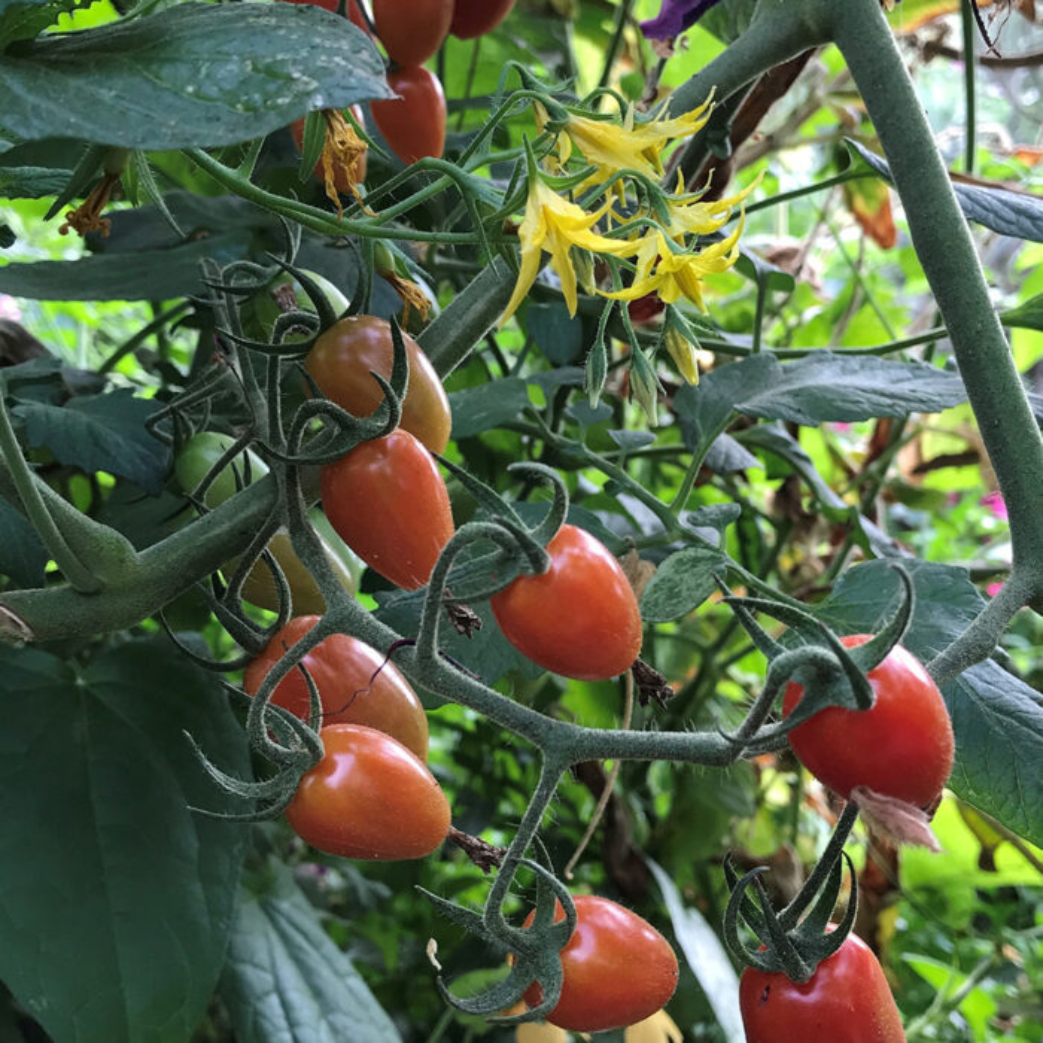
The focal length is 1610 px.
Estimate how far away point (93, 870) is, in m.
0.342
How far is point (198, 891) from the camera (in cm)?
35.2
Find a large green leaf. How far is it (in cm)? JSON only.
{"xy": [817, 391], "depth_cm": 41.0}
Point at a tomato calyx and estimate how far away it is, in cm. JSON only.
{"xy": [797, 918], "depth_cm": 28.9}
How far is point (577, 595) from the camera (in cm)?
27.1
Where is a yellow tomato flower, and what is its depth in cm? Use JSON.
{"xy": [558, 242], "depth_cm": 29.0}
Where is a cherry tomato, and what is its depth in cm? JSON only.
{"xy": [343, 684], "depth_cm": 30.3}
